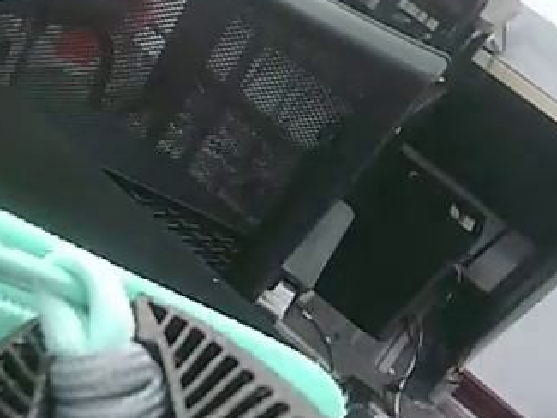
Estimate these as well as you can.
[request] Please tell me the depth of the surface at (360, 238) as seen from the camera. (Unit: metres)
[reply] 1.773 m
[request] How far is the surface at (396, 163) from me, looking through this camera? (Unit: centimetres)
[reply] 168.0 cm
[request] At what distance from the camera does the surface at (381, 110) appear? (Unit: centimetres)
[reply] 58.2 cm
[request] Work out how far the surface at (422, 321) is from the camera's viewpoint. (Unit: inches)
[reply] 76.0 in
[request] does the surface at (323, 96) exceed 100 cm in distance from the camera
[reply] no
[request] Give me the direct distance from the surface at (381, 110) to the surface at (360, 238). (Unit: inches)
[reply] 47.4 in
